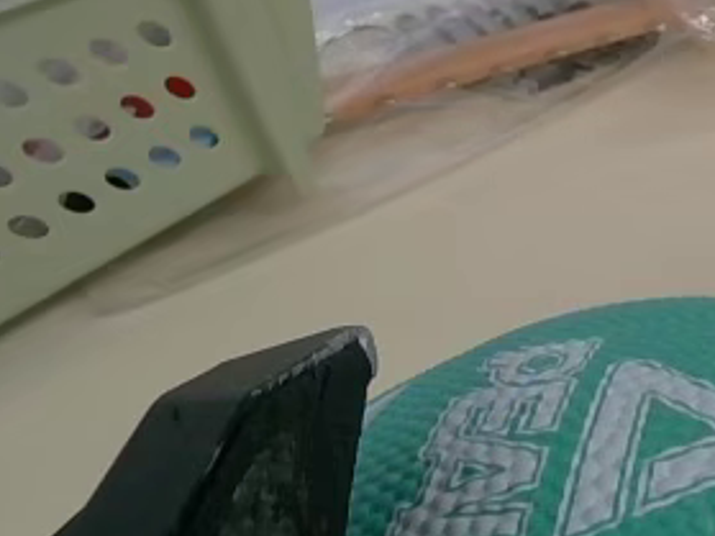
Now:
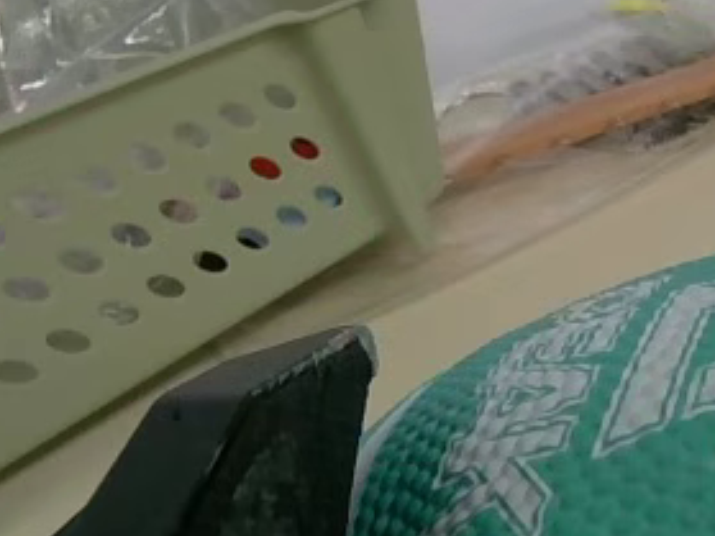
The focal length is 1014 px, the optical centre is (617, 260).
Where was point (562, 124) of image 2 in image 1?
[449, 66]
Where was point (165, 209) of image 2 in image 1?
[28, 147]
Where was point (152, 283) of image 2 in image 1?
[13, 224]
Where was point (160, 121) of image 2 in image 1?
[24, 56]
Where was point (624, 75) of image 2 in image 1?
[512, 15]
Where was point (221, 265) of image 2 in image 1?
[88, 206]
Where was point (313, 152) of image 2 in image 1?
[189, 92]
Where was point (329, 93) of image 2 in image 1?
[207, 32]
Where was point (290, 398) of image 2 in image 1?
on the gripper
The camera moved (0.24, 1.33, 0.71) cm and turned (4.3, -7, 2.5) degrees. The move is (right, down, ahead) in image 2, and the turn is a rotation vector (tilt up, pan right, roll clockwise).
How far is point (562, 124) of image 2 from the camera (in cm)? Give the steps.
Match in image 1: (449, 66)
Lens distortion: small
Without the rotation = (449, 66) rotated by (-4.3, 7, -2.5) degrees = (569, 151)
Parallax in y = 151 - 124 = 27 px
Pixels from centre = 151 - 260 = -109 px
Depth = (focal length * move down - pixels from centre * move ahead) / parallax = (1014 * 1.33 - (-109) * 0.71) / 27 = (1348.62 - (-77.39)) / 27 = 1426.01 / 27 = 52.8 cm
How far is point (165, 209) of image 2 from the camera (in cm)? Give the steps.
Match in image 1: (28, 147)
Lens distortion: small
Without the rotation = (28, 147) rotated by (-4.3, 7, -2.5) degrees = (183, 250)
Parallax in y = 250 - 209 = 41 px
Pixels from centre = 250 - 260 = -10 px
Depth = (focal length * move down - pixels from centre * move ahead) / parallax = (1014 * 1.33 - (-10) * 0.71) / 41 = (1348.62 - (-7.1)) / 41 = 1355.72 / 41 = 33.1 cm
